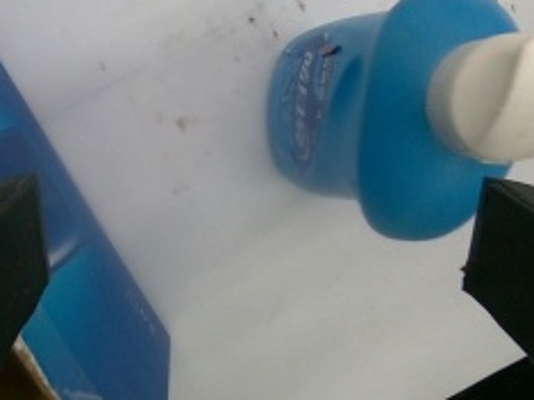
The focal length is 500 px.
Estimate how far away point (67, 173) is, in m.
0.296
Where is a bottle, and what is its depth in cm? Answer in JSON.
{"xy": [419, 101], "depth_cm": 13.9}
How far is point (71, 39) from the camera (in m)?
0.294
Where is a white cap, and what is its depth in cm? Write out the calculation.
Location: (503, 80)
Opposite edges: (503, 35), (503, 162)
Size in the image = 162 - 35 = 127 px
Actual size ≈ 3.1 cm
Depth = focal length · actual size / size in the image = 500 · 3.1 / 127 = 12.2 cm
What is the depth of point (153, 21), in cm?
29.6
